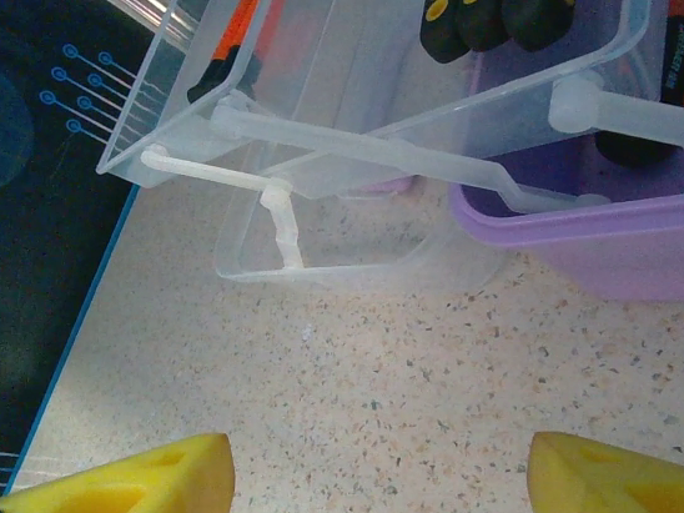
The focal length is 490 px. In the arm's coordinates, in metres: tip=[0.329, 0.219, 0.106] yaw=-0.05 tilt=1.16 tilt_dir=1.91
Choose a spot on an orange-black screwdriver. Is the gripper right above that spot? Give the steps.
Orange-black screwdriver: at (683, 65)
Going straight down, the gripper lands at: (579, 504)
Error right in the image ≈ 0.073 m
Error up in the image ≈ 0.121 m
Image right, in the arm's axes = (cos(yaw), sin(yaw)) = (cos(-0.05), sin(-0.05)) = (0.999, -0.050)
Image up, in the arm's axes = (-sin(yaw), cos(yaw)) = (0.050, 0.999)
Move = error right · image right + error up · image up = 0.073 · (0.999, -0.050) + 0.121 · (0.050, 0.999) = (0.079, 0.117) m
New position = tip + move = (0.329, 0.219) + (0.079, 0.117) = (0.408, 0.336) m
Length of the move = √(0.079² + 0.117²) = 0.141 m
Lined up (within 0.02 m)? 0.141 ≥ 0.02, so no
